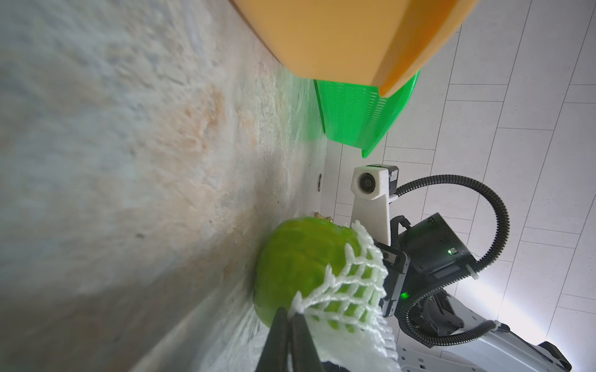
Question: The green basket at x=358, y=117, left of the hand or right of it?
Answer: right

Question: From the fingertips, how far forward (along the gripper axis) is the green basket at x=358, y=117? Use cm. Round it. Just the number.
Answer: 24

